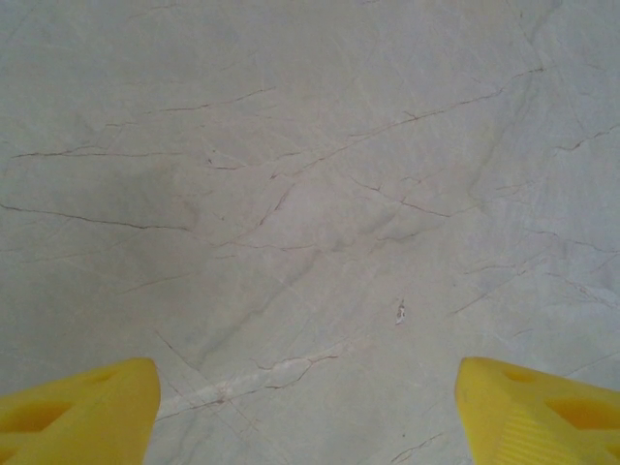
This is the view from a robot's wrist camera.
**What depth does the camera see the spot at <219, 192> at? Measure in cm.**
14.1 cm

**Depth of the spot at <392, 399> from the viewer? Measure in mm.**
181 mm

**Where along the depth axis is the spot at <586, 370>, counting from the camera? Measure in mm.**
248 mm

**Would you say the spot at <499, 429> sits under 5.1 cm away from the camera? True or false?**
False

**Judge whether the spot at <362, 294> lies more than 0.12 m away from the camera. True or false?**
True

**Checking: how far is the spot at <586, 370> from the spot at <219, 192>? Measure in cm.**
26.4 cm

